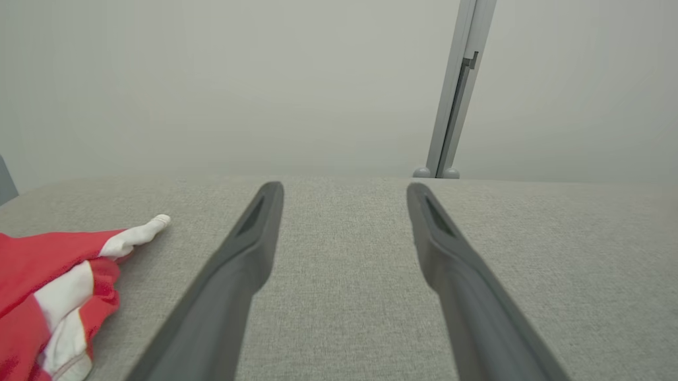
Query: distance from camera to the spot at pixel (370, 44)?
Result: Around 583mm
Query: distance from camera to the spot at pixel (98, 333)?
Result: Around 216mm
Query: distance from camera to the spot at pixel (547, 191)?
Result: Around 417mm
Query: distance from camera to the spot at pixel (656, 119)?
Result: Around 662mm
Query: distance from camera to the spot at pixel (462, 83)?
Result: Around 637mm
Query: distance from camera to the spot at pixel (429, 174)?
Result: Around 727mm
